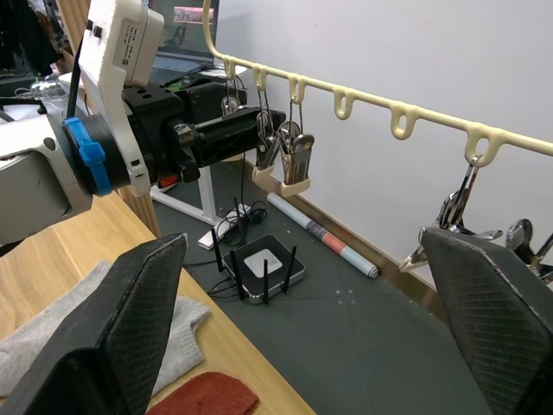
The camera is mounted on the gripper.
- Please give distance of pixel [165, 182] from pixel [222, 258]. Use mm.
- About 1004 millimetres.
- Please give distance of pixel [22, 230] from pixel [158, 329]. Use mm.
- About 158 millimetres.
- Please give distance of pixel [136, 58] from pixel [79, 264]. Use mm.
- About 337 millimetres.
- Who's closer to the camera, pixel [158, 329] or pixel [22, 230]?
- Pixel [158, 329], I think.
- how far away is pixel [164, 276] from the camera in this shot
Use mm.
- Estimated at 85 millimetres.
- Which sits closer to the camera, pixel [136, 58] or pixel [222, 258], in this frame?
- Pixel [136, 58] is closest.
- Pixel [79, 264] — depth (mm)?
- It's roughly 429 millimetres from the lens.
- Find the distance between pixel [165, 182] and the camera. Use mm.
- Pixel [165, 182] sits about 229 millimetres away.
